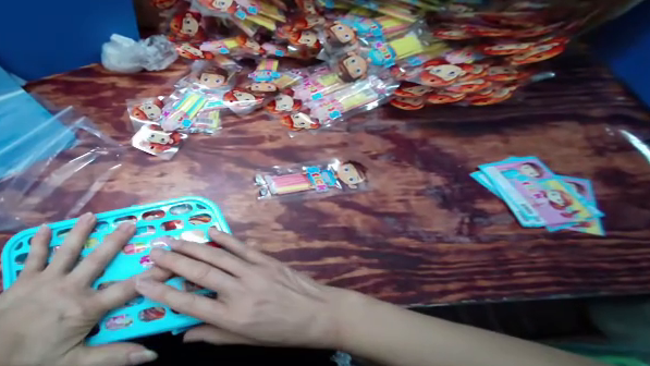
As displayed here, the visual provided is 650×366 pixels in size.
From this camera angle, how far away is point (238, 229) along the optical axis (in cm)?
41.0

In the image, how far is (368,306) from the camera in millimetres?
279

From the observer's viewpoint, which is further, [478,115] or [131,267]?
[478,115]

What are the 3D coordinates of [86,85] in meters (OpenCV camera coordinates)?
(-0.362, -0.209, 0.452)

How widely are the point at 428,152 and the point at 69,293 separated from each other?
497 mm

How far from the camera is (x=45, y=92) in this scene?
1.388ft

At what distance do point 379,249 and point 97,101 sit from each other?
1.552 ft

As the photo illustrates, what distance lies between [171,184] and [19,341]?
276 mm

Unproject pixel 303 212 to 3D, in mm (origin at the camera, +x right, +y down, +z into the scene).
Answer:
(-28, 49, 450)

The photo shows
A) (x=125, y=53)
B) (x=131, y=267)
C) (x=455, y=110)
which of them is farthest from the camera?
(x=455, y=110)

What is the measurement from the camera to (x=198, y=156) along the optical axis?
0.447m

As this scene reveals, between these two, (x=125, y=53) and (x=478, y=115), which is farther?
(x=478, y=115)

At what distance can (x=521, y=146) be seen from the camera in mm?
610

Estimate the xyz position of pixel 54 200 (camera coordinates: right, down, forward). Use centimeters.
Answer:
(-32.7, 3.1, 34.5)

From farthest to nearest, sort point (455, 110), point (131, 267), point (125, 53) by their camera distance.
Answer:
point (455, 110)
point (125, 53)
point (131, 267)

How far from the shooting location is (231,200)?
1.399 ft

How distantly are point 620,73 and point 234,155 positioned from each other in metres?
0.630

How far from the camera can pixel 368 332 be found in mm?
267

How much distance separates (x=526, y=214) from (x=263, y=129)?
347mm

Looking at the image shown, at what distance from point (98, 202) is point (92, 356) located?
9.45 inches

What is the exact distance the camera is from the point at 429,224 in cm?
49.4

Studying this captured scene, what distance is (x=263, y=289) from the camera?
0.841 feet
